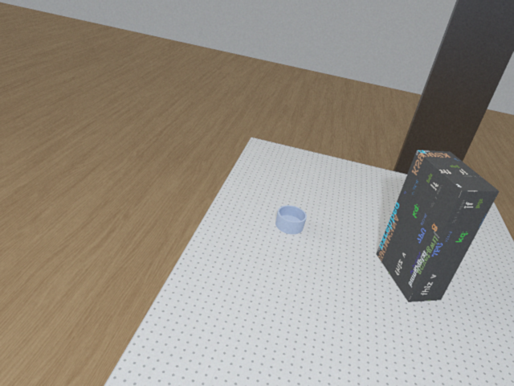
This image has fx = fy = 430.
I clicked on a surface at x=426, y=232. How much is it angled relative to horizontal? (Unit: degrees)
90

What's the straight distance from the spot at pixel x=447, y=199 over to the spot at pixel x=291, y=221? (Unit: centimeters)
26.4

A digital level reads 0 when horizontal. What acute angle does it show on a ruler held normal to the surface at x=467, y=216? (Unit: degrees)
0

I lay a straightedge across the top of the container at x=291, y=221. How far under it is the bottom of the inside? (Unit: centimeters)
2.0

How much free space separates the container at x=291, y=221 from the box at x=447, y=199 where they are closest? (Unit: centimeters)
13.4

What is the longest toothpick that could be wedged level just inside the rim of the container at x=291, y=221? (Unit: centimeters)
4.8

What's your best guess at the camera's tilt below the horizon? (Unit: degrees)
31

